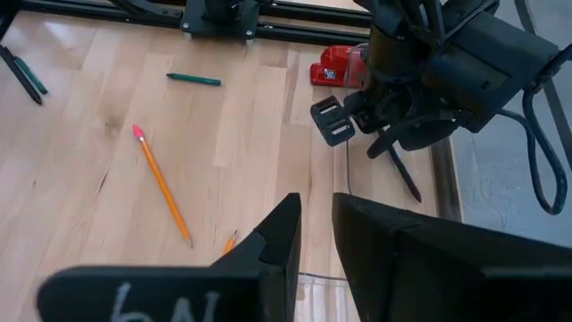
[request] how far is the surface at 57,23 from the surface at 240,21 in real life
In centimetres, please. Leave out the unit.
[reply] 31.4
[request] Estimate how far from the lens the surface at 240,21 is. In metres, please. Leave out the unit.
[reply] 0.495
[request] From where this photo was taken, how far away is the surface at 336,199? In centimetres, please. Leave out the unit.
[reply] 10.3
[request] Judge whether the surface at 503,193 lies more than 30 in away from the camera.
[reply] No
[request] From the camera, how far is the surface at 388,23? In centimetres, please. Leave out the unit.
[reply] 23.6
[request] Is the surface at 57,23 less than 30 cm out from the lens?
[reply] No
